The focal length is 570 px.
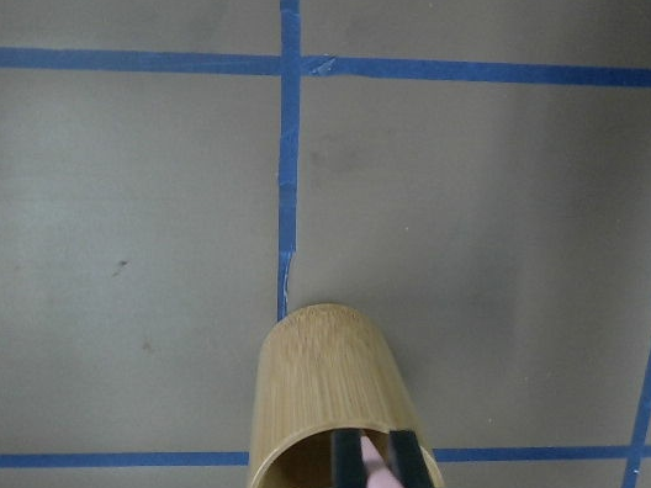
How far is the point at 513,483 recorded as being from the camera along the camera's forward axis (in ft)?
1.254

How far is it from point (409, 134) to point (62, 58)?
7.30 inches

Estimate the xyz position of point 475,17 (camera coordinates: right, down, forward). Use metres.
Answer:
(0.078, -0.118, 0.303)

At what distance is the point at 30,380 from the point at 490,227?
0.944 feet

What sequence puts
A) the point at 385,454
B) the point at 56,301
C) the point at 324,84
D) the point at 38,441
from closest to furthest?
the point at 385,454 → the point at 324,84 → the point at 56,301 → the point at 38,441

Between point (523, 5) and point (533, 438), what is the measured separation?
0.870ft

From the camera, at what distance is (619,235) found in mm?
339

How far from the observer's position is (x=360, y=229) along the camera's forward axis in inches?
12.98

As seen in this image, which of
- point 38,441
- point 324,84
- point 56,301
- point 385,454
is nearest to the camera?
point 385,454

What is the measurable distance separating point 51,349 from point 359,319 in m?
0.183

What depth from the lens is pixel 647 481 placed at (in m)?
0.388

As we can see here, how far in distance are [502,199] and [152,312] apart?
21.3 centimetres

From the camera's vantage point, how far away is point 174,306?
1.102 feet

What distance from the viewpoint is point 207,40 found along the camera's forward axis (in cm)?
29.8

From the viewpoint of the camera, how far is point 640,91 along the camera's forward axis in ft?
1.042

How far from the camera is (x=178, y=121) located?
0.308 meters

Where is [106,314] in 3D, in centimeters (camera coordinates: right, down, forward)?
(-12.8, 4.1, 33.5)

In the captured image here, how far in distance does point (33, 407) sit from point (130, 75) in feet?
0.679

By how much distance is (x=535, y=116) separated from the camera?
1.043 ft

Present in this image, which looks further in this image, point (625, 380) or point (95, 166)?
point (625, 380)

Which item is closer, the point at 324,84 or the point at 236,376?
the point at 324,84

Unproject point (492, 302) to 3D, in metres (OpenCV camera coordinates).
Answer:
(0.101, 0.036, 0.346)
